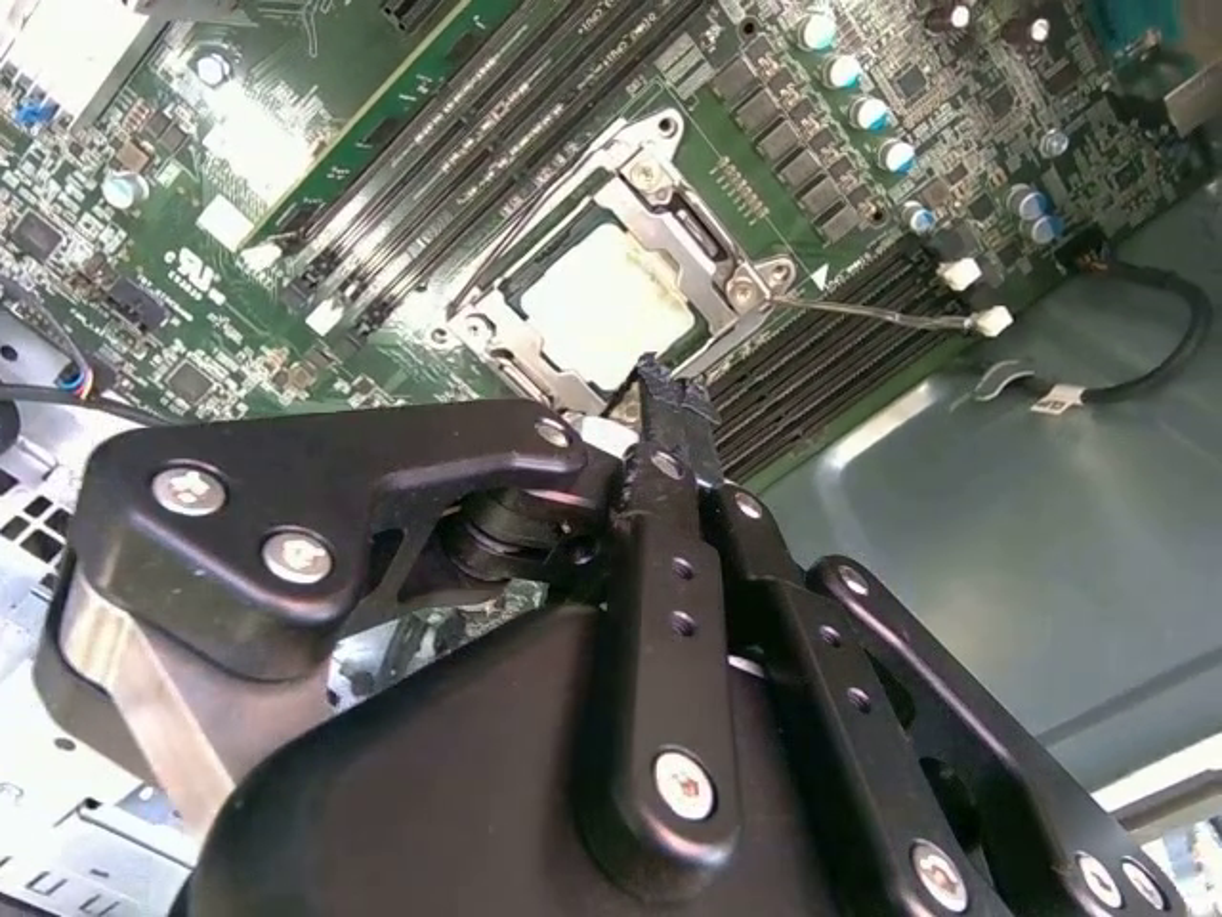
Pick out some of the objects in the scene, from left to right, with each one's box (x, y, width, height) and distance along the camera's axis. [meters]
1. black cable: [0, 384, 174, 42], 0.247 m
2. green motherboard: [0, 0, 1209, 420], 0.194 m
3. black cable: [1022, 260, 192, 145], 0.191 m

